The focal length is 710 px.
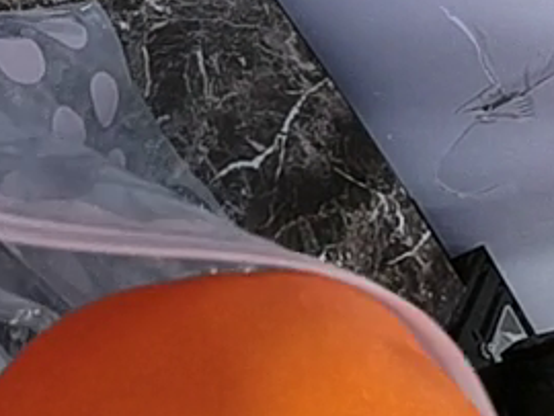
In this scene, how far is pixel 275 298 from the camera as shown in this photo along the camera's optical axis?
83 millimetres

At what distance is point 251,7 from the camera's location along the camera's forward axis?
1.902 feet

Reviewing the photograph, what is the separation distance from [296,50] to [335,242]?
18.1 cm

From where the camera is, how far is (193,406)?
69 millimetres

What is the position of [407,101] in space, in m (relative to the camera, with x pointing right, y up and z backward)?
(0.129, 0.104, -0.682)

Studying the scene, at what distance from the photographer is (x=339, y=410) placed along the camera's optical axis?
0.234 feet

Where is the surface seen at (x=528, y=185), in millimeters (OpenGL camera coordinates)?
(246, 20, -661)

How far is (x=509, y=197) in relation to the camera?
2.223 ft

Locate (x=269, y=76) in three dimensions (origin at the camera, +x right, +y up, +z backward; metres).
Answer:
(-0.005, 0.105, -0.556)

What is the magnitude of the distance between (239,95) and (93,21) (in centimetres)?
12.9

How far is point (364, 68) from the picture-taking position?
2.253ft

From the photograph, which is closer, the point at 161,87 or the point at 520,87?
the point at 161,87

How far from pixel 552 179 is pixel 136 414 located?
0.644 meters

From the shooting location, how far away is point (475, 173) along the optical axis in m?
0.682

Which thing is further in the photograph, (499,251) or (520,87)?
(499,251)

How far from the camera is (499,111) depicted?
64.2cm

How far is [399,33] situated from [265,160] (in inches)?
9.17

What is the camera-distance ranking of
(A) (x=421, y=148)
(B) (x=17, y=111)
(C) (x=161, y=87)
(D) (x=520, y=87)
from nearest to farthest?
(B) (x=17, y=111), (C) (x=161, y=87), (D) (x=520, y=87), (A) (x=421, y=148)

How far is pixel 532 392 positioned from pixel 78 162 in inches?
13.02

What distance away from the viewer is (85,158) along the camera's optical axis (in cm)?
38.6

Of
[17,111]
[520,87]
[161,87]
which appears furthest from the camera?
[520,87]

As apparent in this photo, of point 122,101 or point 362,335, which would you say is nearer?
point 362,335

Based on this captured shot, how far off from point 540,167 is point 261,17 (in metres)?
0.301
